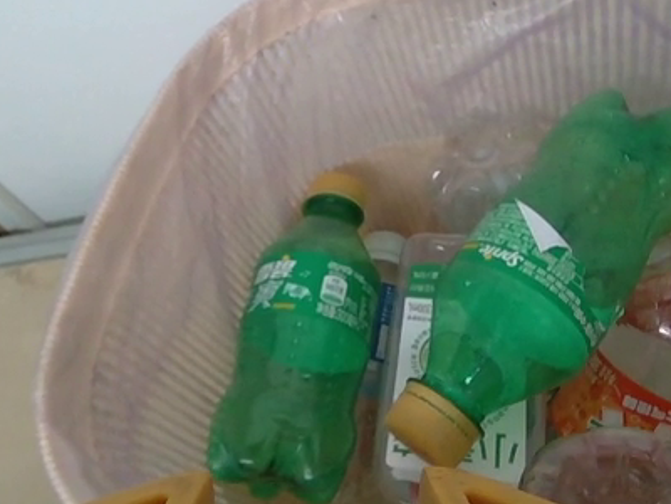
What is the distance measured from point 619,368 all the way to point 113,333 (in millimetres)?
198

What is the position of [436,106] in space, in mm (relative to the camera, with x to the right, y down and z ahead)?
(47, -67, 308)

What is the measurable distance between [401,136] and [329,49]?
2.35 inches

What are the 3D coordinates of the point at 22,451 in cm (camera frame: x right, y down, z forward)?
(-28.2, 17.9, 58.1)

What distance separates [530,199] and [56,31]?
0.50m

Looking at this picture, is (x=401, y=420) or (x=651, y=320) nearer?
(x=401, y=420)

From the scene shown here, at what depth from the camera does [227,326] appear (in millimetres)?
301

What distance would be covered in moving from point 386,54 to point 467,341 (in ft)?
0.43

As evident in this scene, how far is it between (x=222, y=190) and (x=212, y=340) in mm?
69

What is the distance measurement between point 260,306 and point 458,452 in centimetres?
11.1

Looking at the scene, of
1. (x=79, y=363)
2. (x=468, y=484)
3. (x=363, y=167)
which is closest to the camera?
(x=468, y=484)

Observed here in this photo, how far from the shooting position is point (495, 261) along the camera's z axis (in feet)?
0.77

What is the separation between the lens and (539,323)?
0.752 feet

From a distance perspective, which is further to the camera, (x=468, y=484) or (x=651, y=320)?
(x=651, y=320)

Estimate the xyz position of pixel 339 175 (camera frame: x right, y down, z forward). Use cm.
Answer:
(0.2, -3.9, 34.0)

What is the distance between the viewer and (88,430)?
0.21 meters

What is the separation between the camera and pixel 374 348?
1.007 feet

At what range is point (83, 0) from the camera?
1.814 ft

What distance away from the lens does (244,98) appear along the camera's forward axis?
29.4cm

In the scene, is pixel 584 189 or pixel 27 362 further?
pixel 27 362

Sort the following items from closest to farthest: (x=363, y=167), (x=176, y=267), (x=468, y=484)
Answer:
(x=468, y=484) < (x=176, y=267) < (x=363, y=167)

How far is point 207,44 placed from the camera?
0.910 feet

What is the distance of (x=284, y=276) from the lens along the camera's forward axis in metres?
0.29
